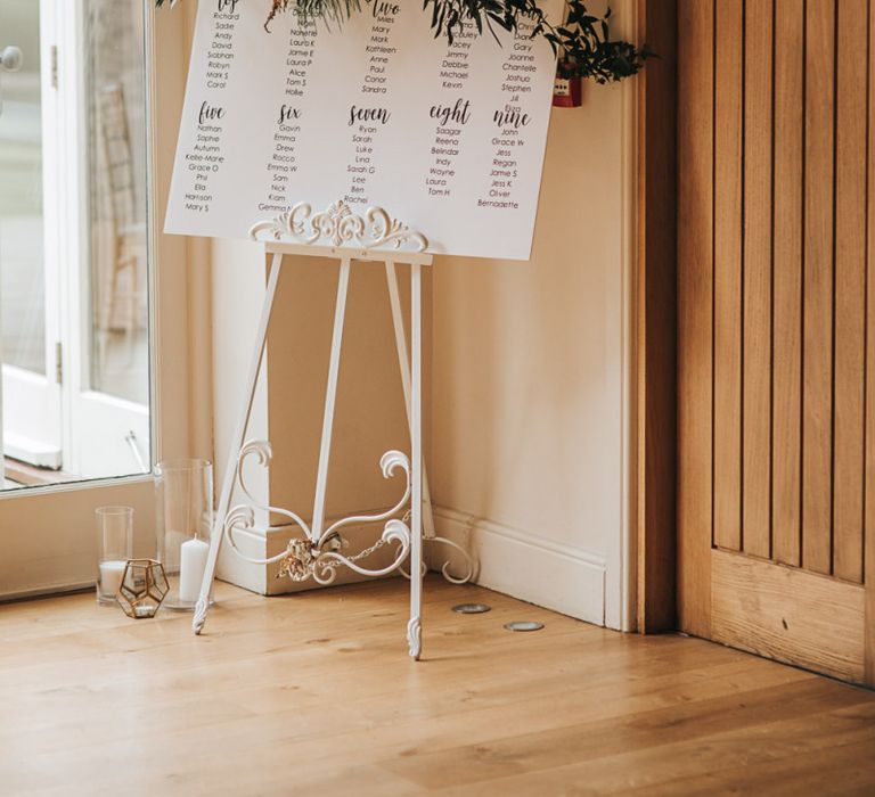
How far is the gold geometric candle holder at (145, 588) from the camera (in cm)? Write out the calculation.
Edges: (142, 558), (142, 618)
Real size ≈ 13.9 cm
Apparent size = 618 - 558 = 60 px
Focal length ≈ 2340 px
Depth = focal length · real size / apparent size = 2340 · 13.9 / 60 = 542.1 cm
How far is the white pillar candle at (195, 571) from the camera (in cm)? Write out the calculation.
Edges: (196, 538), (187, 605)
Real size ≈ 15.7 cm
Apparent size = √((196 - 187)² + (605 - 538)²) = 68 px
Depth = focal length · real size / apparent size = 2340 · 15.7 / 68 = 540.3 cm
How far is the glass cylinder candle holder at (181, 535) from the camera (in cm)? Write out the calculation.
Edges: (183, 460), (183, 610)
Real size ≈ 35.0 cm
Apparent size = 610 - 460 = 150 px
Depth = focal length · real size / apparent size = 2340 · 35.0 / 150 = 546.0 cm
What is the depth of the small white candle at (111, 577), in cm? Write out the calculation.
Edges: (113, 560), (113, 598)
Real size ≈ 8.9 cm
Apparent size = 598 - 560 = 38 px
Depth = focal length · real size / apparent size = 2340 · 8.9 / 38 = 548.1 cm
